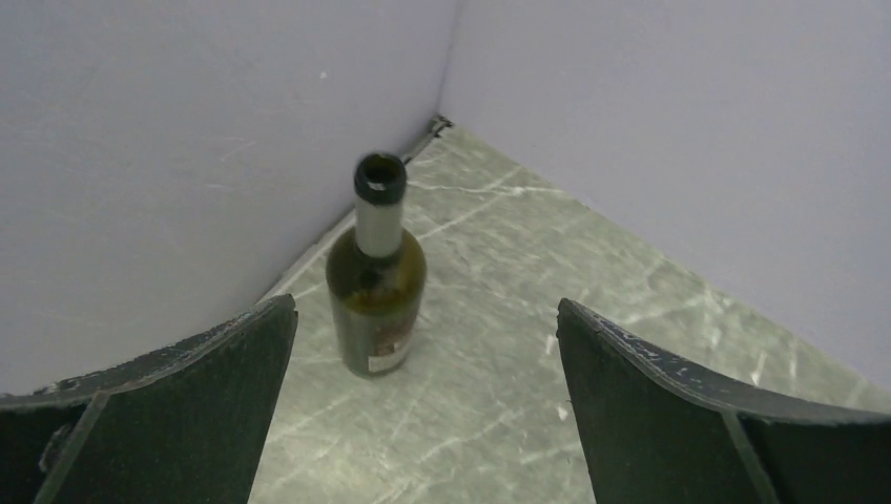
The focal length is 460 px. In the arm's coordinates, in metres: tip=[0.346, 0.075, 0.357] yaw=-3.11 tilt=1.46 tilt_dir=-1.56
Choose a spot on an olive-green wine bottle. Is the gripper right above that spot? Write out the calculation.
Olive-green wine bottle: pixel (375, 268)
Spot straight below the gripper: (374, 460)
Offset right in the picture ≈ -0.017 m
Offset up in the picture ≈ 0.088 m
Picture right, in the arm's axes = (cos(yaw), sin(yaw)) = (cos(-3.11), sin(-3.11)) = (-1.000, -0.032)
Picture up, in the arm's axes = (-sin(yaw), cos(yaw)) = (0.032, -1.000)
Move = offset right * picture right + offset up * picture up = -0.017 * (-1.000, -0.032) + 0.088 * (0.032, -1.000) = (0.020, -0.087) m
New position = tip + move = (0.346, 0.075) + (0.020, -0.087) = (0.366, -0.012) m
Distance to move = sqrt(0.020^2 + (-0.087)^2) = 0.089 m
Lined up (within 0.02 m)? 0.089 >= 0.02, so no
